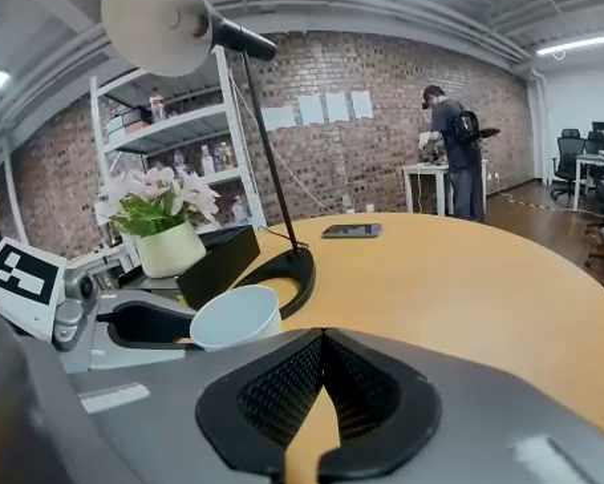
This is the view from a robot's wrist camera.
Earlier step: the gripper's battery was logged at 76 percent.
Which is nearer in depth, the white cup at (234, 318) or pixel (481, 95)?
the white cup at (234, 318)
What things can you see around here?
I can see a round table, a lamp, a phone, a white cup, flowers in a pot, a black box, shelves with bottles, a person and some office chairs.
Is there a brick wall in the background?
Yes, there is.
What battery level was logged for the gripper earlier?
The gripper's battery was logged at 76 percent.
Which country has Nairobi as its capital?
Nairobi is the capital of Kenya.
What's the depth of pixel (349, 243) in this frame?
43.8 cm
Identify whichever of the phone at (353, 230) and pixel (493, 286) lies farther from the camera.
the phone at (353, 230)
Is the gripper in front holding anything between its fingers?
No, the black fingers of the gripper in front look empty.
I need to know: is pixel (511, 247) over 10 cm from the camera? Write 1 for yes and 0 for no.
1
